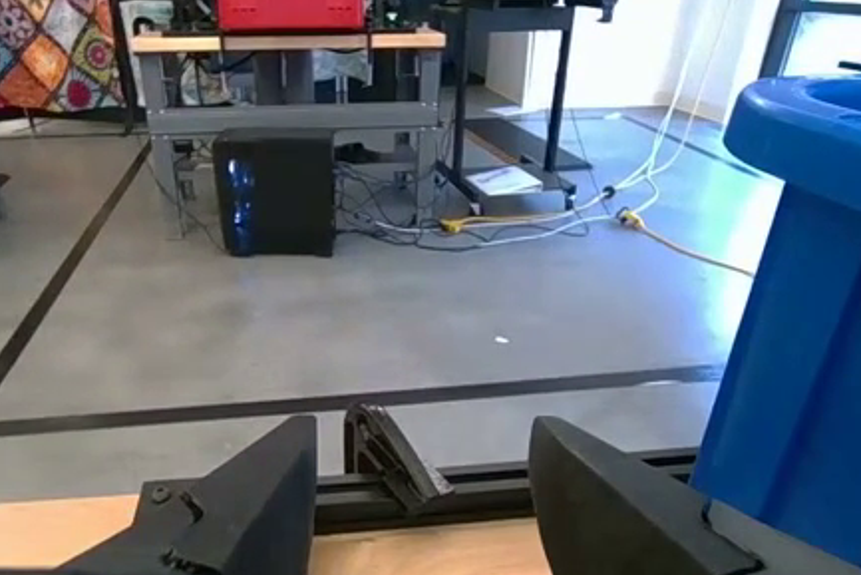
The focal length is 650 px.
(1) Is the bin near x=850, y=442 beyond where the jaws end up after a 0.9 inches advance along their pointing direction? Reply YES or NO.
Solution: YES
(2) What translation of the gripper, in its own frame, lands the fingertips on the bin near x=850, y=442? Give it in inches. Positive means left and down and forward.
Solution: -4.3, 0.9, 1.7
